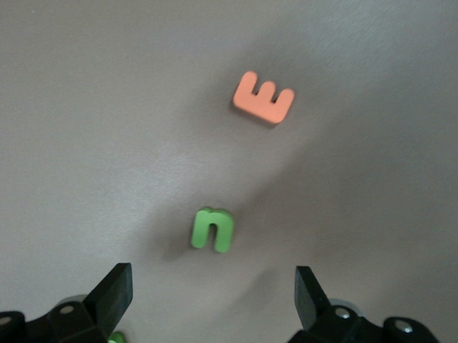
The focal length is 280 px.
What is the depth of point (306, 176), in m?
0.171
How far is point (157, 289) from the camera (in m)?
0.182
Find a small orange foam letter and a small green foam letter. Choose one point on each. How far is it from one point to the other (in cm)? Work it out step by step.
Small orange foam letter: at (258, 103), depth ≈ 16.0 cm
Small green foam letter: at (207, 216), depth ≈ 16.8 cm
Gap across the image ≈ 7.2 cm
Depth gap = 16.8 - 16.0 = 0.8 cm
Straight-line distance = √(gap across the image² + depth gap²) = √(7.2² + 0.8²) = 7.2 cm
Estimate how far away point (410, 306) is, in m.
0.177
